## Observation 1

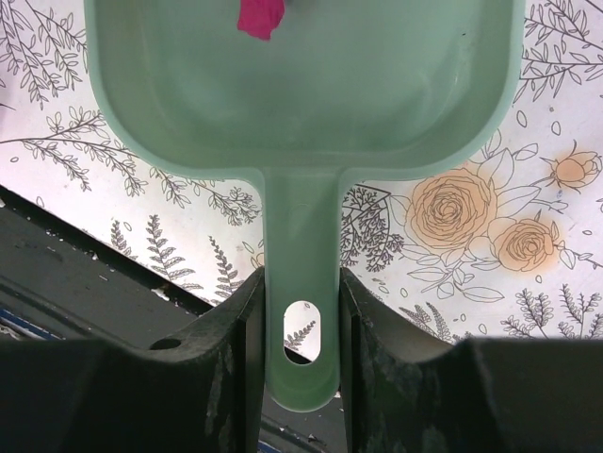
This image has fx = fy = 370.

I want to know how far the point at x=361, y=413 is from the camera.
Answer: 0.095 m
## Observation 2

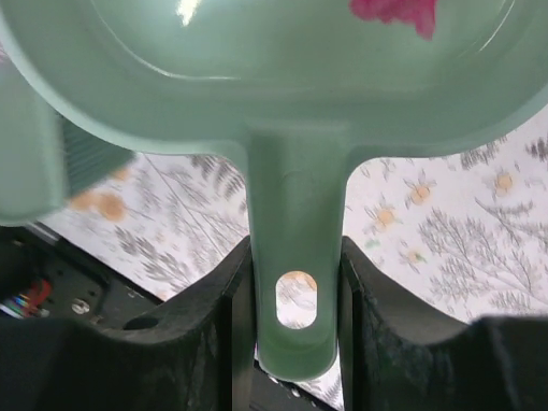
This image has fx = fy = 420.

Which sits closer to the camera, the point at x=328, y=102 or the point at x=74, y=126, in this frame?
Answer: the point at x=328, y=102
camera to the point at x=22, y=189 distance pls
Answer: 0.249 m
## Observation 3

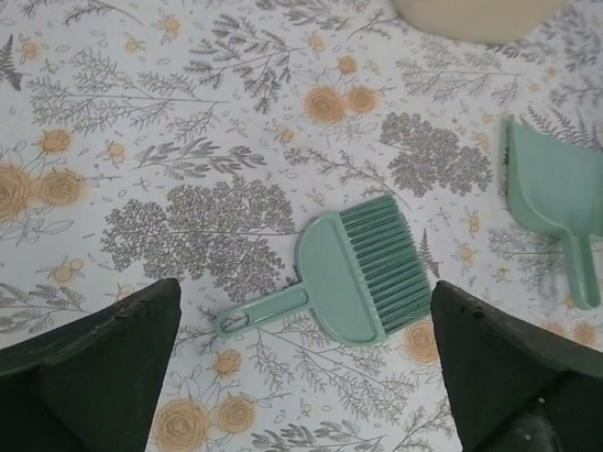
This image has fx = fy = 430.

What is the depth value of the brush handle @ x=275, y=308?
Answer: 0.353 m
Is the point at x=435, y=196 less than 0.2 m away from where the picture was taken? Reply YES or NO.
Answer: NO
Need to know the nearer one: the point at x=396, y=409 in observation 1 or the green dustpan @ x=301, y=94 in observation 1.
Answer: the point at x=396, y=409 in observation 1
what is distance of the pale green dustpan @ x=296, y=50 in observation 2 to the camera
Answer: 0.126 m
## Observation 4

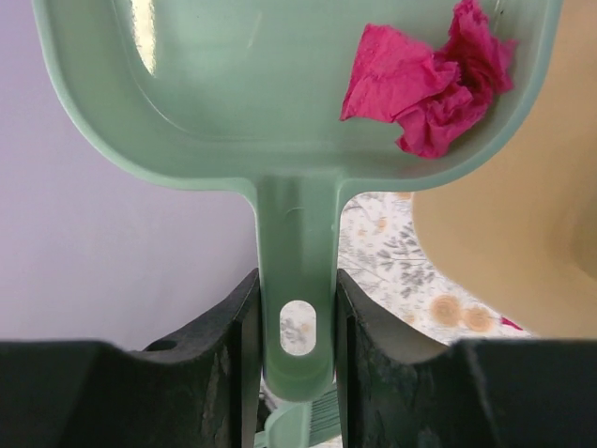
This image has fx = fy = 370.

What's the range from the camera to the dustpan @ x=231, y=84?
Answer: 0.127 m
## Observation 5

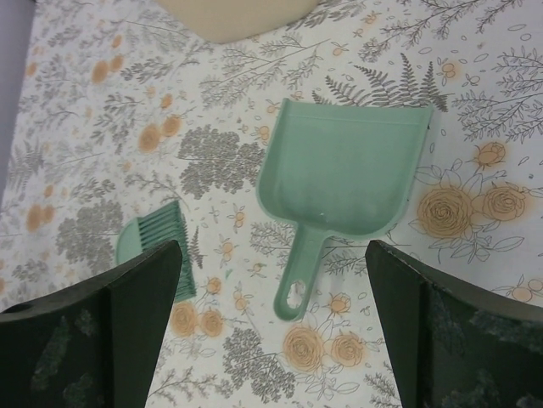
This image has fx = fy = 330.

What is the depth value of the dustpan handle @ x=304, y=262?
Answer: 0.285 m
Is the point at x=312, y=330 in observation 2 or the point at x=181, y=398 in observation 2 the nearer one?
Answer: the point at x=181, y=398 in observation 2
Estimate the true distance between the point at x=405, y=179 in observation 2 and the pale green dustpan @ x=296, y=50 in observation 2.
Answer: 0.228 m
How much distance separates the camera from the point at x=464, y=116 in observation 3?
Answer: 0.457 m
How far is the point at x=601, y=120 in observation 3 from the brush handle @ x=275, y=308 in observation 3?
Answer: 0.465 m
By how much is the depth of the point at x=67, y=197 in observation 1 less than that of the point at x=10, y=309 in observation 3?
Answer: 0.129 m
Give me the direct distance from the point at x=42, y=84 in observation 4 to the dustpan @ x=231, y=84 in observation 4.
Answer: 0.515 m
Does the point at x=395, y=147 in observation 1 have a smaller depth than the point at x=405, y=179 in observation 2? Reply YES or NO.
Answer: YES
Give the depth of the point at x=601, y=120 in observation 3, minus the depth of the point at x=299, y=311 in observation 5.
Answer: 0.246 m
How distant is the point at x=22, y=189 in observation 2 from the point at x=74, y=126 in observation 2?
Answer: 0.047 m
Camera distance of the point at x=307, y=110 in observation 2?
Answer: 0.117 m
